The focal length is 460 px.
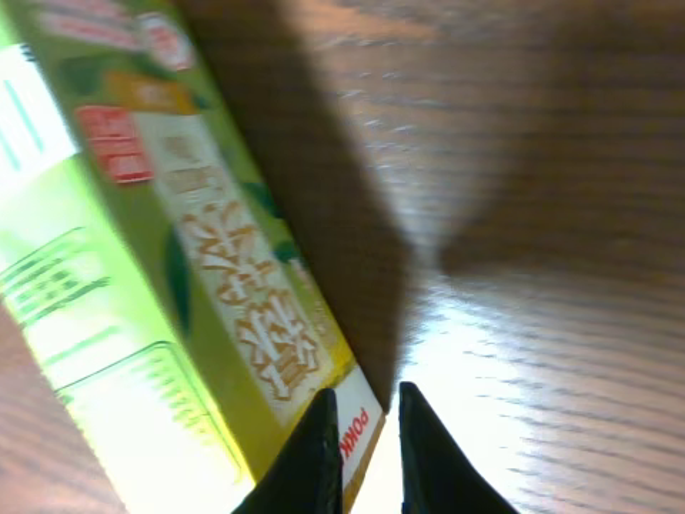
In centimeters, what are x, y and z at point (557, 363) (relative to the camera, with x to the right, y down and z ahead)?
(5.5, 2.7, 11.6)

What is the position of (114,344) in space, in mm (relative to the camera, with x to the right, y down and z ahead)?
(-40, 15, 82)

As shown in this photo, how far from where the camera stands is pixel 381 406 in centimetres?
13.6

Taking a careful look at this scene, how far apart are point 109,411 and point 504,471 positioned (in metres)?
0.103

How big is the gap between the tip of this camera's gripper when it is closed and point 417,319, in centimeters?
3.9

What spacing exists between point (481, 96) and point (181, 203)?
0.232 ft

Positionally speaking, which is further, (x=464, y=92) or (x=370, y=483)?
(x=370, y=483)

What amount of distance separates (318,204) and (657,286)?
0.277 ft

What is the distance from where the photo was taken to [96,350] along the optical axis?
0.273 ft

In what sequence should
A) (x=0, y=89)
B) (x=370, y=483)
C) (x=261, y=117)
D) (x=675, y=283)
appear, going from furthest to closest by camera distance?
1. (x=370, y=483)
2. (x=261, y=117)
3. (x=675, y=283)
4. (x=0, y=89)

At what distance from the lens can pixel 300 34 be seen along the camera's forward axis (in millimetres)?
115

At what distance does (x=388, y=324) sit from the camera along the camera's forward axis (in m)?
0.128

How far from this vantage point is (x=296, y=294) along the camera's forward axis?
11.7 cm

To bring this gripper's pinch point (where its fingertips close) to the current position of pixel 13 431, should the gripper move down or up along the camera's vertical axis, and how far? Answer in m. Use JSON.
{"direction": "down", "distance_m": 0.039}

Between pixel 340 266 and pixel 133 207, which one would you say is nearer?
pixel 133 207

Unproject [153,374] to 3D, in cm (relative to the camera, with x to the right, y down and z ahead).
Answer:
(-3.3, 2.1, 8.2)

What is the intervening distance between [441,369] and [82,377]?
0.281ft

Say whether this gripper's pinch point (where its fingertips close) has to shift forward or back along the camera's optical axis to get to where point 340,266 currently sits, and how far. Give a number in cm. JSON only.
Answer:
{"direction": "forward", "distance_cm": 3.3}

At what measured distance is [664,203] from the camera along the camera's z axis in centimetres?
9.9

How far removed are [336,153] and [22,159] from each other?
6.8 centimetres

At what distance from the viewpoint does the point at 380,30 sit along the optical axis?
10.9cm

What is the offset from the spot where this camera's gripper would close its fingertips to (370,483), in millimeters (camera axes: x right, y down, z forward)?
(6, 37, 50)

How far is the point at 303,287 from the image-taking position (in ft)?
0.399

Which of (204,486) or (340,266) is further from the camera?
(340,266)

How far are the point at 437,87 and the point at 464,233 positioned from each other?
36mm

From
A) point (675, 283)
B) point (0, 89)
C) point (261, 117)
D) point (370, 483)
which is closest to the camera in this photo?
point (0, 89)

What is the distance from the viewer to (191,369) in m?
0.081
